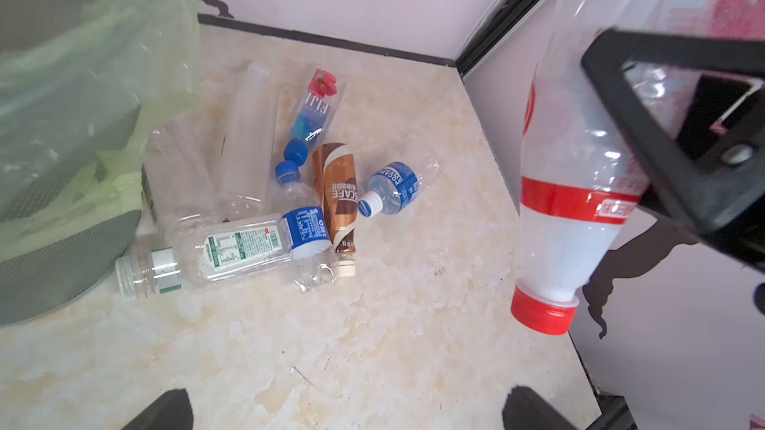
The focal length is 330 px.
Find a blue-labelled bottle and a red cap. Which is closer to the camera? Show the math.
Blue-labelled bottle: at (394, 186), depth ≈ 46.3 cm
Red cap: at (544, 317), depth ≈ 18.3 cm
Comparison: 18.3 < 46.3
Answer: red cap
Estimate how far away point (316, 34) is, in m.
0.625
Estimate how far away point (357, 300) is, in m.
0.446
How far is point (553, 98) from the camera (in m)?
0.162
